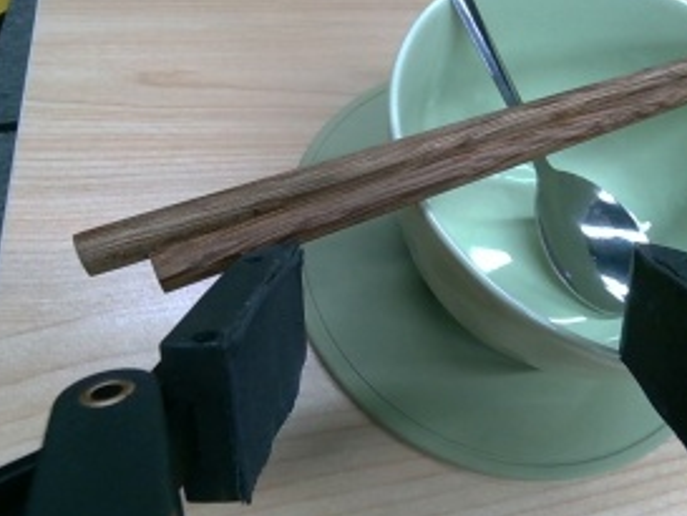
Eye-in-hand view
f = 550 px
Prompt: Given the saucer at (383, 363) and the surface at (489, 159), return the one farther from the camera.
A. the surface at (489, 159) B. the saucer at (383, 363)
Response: B

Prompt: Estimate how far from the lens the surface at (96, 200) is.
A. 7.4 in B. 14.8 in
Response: A

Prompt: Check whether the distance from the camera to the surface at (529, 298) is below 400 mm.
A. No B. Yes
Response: B

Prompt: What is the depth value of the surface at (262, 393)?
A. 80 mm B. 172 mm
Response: A

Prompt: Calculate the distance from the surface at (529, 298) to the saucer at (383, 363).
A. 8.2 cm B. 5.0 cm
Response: B

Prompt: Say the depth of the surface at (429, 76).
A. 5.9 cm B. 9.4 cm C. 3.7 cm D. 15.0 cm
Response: D

